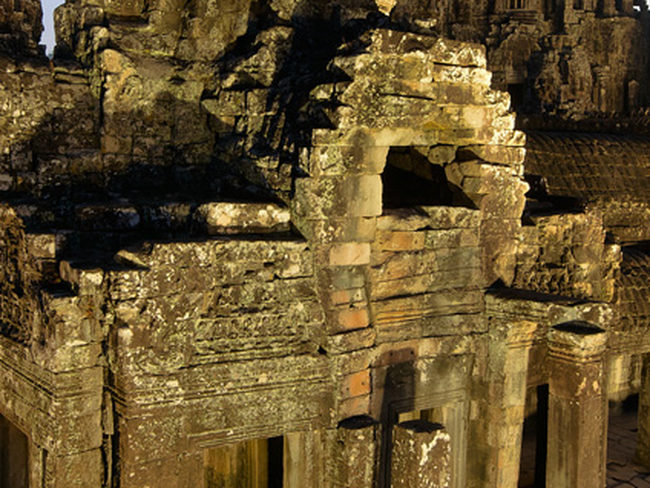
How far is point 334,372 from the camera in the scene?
22.2 feet

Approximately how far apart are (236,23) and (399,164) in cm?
260

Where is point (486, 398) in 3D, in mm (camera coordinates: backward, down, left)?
(-8043, 1456, -1585)

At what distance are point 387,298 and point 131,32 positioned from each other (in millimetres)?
4143

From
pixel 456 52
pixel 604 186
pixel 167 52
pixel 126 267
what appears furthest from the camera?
pixel 604 186

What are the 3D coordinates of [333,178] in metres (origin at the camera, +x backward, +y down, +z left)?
(-6.63, -0.59, -0.07)

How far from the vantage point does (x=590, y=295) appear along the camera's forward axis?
29.0ft

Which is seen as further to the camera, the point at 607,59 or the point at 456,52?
the point at 607,59

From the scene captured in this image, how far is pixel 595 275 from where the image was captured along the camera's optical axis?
8.85 metres

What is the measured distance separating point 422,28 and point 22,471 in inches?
238

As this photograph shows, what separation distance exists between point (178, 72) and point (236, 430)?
13.5 ft

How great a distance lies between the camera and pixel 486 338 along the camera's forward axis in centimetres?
793

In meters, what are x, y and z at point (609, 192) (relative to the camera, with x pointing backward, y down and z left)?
(-12.23, -0.87, -4.41)

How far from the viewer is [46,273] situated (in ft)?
20.4

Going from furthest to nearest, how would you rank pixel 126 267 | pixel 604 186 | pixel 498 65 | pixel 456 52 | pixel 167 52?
pixel 498 65 > pixel 604 186 > pixel 167 52 > pixel 456 52 > pixel 126 267

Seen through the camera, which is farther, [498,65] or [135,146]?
[498,65]

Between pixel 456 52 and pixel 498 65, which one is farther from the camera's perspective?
pixel 498 65

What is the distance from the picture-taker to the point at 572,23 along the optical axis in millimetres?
30268

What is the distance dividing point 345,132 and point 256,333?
1.83 meters

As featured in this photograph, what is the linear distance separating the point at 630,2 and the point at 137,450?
107 ft

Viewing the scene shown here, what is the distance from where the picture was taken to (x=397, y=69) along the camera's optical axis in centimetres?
683

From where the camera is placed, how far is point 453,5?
1191 inches

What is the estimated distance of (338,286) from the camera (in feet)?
22.1
